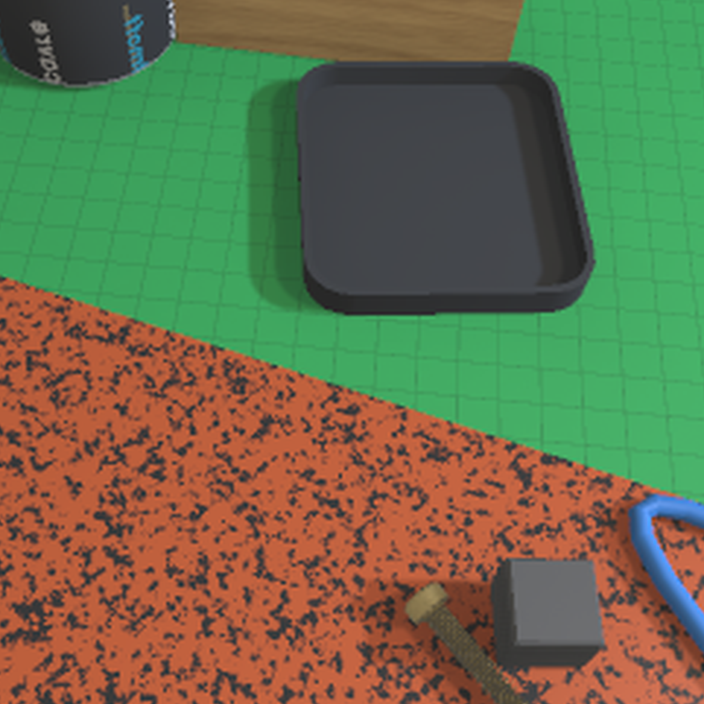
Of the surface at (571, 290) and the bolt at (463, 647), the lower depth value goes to the bolt at (463, 647).
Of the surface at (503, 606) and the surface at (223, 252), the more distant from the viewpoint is the surface at (223, 252).
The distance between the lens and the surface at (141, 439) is 30 cm.
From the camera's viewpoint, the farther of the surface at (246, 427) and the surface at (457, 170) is the surface at (457, 170).
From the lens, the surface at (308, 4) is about 38 cm away.
